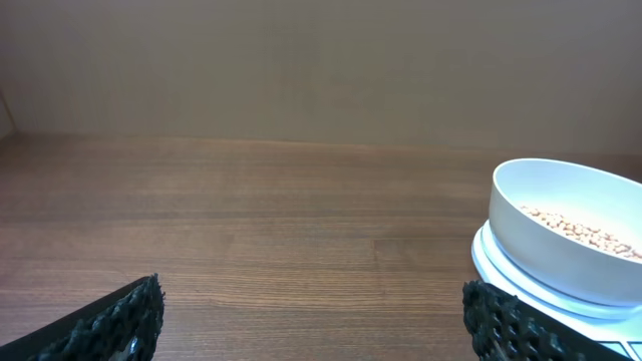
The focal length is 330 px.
**Question:** Give the straight-line distance between the white bowl seen at (572, 190) and the tool tip. Report lengths in millimeters.
**Answer:** Distance is 376 millimeters.

**Question:** Would lining up on the small white scale seen at (609, 324) mean heading right? Reply YES or NO.
**Answer:** YES.

**Question:** What is the projected distance from the fingertips to the small white scale seen at (609, 324) along the approach direction in millimeters?
**Answer:** About 117 millimeters.

**Question:** you need to point at the small white scale seen at (609, 324) - up or down in your camera picture?
**Answer:** Down.

